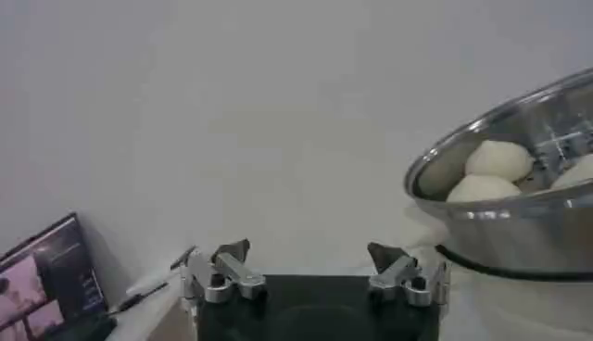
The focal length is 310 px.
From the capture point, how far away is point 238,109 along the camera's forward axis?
668 millimetres

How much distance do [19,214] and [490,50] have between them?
3.691 ft

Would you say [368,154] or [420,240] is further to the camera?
[368,154]

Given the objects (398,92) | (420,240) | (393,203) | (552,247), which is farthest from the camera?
(393,203)

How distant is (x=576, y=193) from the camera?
0.631ft

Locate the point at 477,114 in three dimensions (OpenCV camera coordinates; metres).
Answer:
(0.363, -0.112, 0.602)

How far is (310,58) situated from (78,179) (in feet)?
2.029

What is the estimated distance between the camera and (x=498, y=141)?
39.5 cm

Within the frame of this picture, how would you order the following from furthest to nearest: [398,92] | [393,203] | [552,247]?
[393,203] > [398,92] > [552,247]

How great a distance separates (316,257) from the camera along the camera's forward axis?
0.712 metres

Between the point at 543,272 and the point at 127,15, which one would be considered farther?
the point at 127,15

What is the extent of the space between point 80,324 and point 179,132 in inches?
19.61

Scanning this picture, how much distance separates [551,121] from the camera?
39.6 centimetres

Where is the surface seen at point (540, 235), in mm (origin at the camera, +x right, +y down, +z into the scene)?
(175, 46, 216)

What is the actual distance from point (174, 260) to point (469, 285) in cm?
64.1

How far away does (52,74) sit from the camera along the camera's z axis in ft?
2.289

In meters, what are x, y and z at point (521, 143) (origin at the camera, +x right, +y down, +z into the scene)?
(0.312, -0.038, 0.416)

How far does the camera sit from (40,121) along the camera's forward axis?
0.719 m

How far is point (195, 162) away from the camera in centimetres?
70.0

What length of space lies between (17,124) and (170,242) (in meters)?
0.458

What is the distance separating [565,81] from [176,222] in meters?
0.750

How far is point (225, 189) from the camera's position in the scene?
0.704 metres

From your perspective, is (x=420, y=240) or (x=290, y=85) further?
(x=290, y=85)
